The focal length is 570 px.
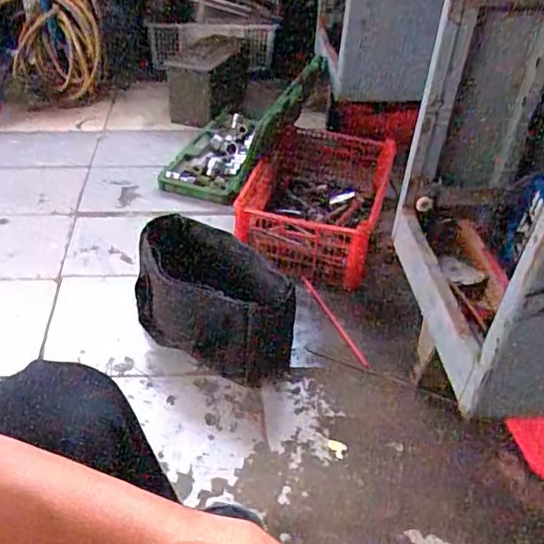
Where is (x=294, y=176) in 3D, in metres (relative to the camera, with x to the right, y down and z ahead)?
(0.056, -0.247, 1.510)

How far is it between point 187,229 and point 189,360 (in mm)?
240

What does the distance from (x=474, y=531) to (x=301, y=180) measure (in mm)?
941

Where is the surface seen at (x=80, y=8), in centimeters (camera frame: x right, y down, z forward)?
(-53.2, -72.8, 156.7)

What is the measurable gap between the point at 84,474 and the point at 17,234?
1095 millimetres

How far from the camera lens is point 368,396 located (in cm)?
100.5

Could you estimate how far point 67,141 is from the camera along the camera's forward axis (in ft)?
5.229

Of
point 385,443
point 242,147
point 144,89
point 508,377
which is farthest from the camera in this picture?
point 144,89

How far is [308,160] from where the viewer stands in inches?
58.90

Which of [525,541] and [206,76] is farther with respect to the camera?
[206,76]

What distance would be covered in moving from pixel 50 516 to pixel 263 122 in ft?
4.670

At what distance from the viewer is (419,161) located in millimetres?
1009

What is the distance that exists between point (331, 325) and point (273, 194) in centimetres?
49.1

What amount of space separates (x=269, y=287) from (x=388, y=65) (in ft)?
1.978

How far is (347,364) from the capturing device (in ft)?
3.495

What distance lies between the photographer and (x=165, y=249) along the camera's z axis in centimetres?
99.5

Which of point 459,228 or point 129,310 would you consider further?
point 129,310

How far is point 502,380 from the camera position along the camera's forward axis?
2.389 feet

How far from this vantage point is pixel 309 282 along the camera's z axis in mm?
1190

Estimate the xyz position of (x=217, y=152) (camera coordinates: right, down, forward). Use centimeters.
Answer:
(-14.6, -31.1, 149.4)

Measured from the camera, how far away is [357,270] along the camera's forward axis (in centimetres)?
118.3

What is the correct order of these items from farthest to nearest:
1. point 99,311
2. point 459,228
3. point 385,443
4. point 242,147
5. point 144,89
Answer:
point 144,89, point 242,147, point 99,311, point 459,228, point 385,443

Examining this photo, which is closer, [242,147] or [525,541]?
[525,541]
